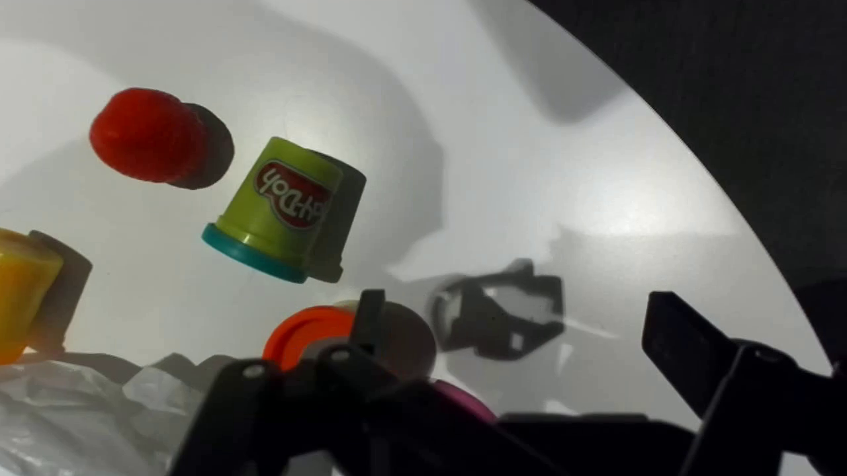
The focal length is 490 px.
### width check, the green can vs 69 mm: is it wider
No.

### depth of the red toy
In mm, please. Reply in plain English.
Looks like 211 mm.

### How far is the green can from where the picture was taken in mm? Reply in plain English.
The depth is 209 mm.

